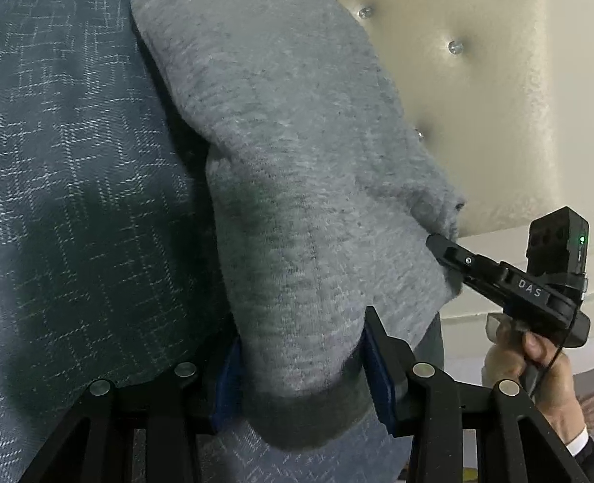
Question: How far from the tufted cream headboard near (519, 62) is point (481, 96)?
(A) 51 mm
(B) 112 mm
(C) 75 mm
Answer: C

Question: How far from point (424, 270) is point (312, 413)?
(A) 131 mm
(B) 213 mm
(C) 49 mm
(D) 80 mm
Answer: A

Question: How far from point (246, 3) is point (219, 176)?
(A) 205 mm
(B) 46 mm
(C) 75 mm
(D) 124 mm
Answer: D

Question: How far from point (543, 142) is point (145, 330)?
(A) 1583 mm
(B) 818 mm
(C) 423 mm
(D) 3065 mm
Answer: C

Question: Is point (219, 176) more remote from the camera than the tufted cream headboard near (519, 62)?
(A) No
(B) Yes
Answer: A

